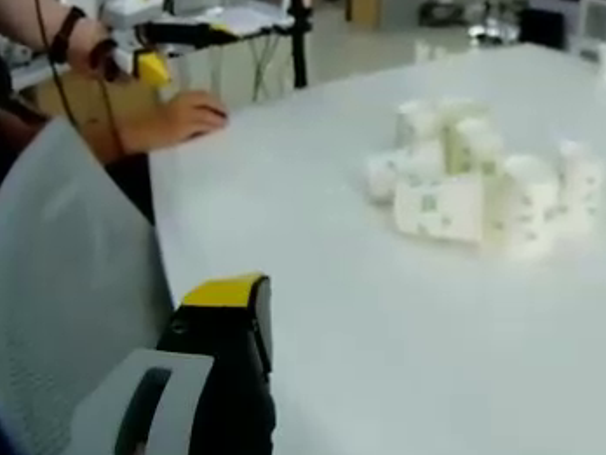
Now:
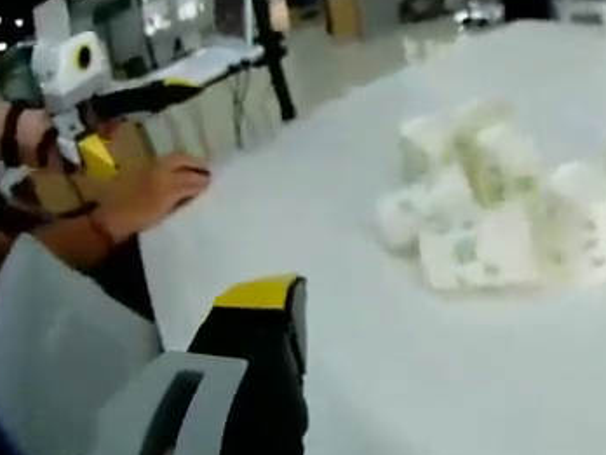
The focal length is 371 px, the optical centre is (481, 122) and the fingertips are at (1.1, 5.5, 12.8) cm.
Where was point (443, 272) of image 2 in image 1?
[408, 219]
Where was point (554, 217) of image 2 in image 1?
[502, 192]
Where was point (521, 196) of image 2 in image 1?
[483, 175]
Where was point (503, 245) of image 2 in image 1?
[458, 204]
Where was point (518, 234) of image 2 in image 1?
[471, 198]
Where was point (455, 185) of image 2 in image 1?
[432, 156]
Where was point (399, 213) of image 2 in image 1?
[384, 169]
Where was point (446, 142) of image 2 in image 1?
[433, 124]
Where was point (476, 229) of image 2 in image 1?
[440, 188]
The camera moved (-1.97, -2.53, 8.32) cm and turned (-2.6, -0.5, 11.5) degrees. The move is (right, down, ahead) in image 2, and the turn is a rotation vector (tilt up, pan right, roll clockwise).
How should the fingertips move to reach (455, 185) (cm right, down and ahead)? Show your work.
Same point in image 1: (432, 156)
Lens distortion: small
With the camera's turn undone = (432, 156) rotated by (2.6, 0.5, -11.5) degrees = (441, 148)
Disparity in y = 148 - 185 = -37 px
Pixels from centre = 148 - 122 = 26 px
Depth = (focal length * move down - pixels from centre * move ahead) / disparity = (371 * (-2.53) - 26 * 8.32) / (-37) = (-938.63 - 216.32) / (-37) = -1154.95 / (-37) = 31.2 cm
Right of the camera = (x - centre x) * depth / focal length = (455 - 481) * 31.2 / 371 = -2.2 cm
Down from the camera = (y - centre y) * depth / focal length = (185 - 122) * 31.2 / 371 = 5.3 cm
From the fingertips = (right, down, depth) - fingertips = (-2.2, 5.3, 31.2) - (1.1, 5.5, 12.8) = (-3.3, -0.2, 18.4) cm
Would the fingertips close on that exact spot? no
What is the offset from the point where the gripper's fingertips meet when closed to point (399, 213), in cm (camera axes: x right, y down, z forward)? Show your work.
Same point in image 1: (384, 169)
Lens distortion: small
With the camera's turn undone = (384, 169) rotated by (2.6, 0.5, -11.5) degrees = (398, 170)
Disparity in y = 170 - 213 = -43 px
Pixels from centre = 170 - 122 = 48 px
Depth = (focal length * move down - pixels from centre * move ahead) / disparity = (371 * (-2.53) - 48 * 8.32) / (-43) = (-938.63 - 399.36) / (-43) = -1337.99 / (-43) = 31.1 cm
Right of the camera ≈ -7.2 cm
Down from the camera ≈ 8.0 cm
From the fingertips = (right, down, depth) - fingertips = (-7.2, 8.0, 31.1) - (1.1, 5.5, 12.8) = (-8.3, 2.5, 18.3) cm
Would the fingertips close on that exact spot? no
